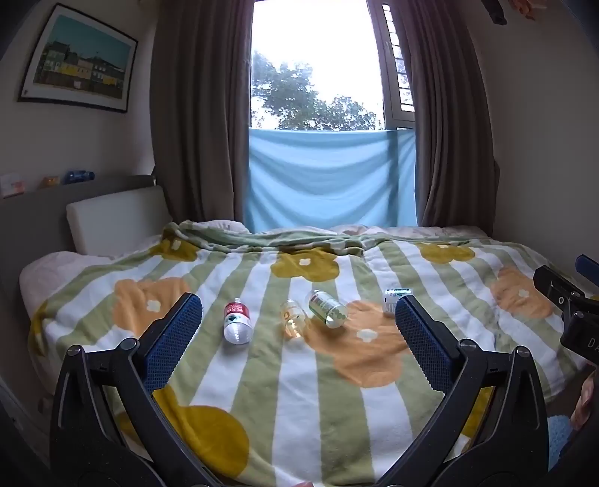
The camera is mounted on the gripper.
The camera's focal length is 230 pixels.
(1) does the spot at x=188, y=290 sit further than 40 centimeters away from the lens
1. No
2. Yes
Solution: 2
(2) How distant is the spot at x=258, y=401 from the spot at x=427, y=353?
1. 18.8 centimeters
2. 34.7 centimeters
Solution: 2
(3) So how far away from us is the spot at x=258, y=401 in this picture?
1. 62.7 centimeters
2. 130.9 centimeters
3. 14.4 centimeters
4. 30.0 centimeters
Solution: 4
(4) What's the z-distance of the spot at x=381, y=95 from the camera?
1. 14.9 centimeters
2. 62.0 centimeters
3. 126.5 centimeters
4. 30.4 centimeters
Solution: 3
